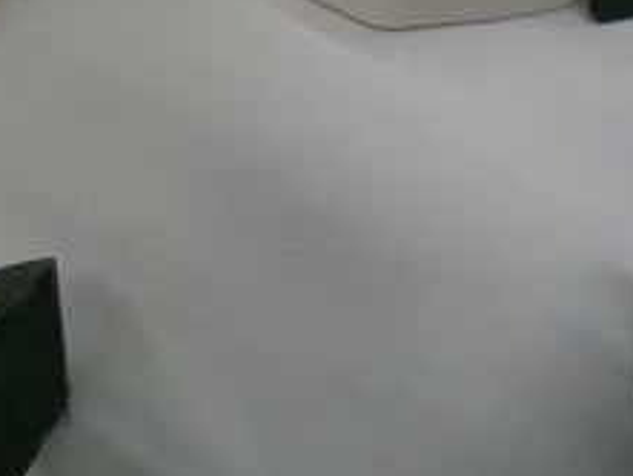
Question: 0.07 m — is the surface at (516, 141) closer than that to the camera? Return a boolean.
Answer: false

Question: how far away is the surface at (216, 308) from the camera in this shot
(Unit: metres) Leave out the unit.
Answer: 0.105

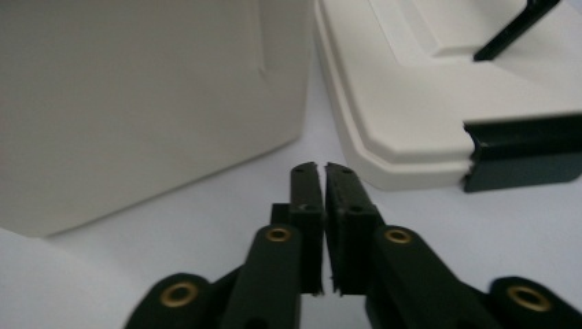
Question: 0.24 m — is the surface at (158, 139) closer than that to the camera? Return a boolean.
Answer: true

Question: how far away is the surface at (247, 187) from the camera in this shot
(Unit: metres) Leave out the unit.
Answer: 0.172

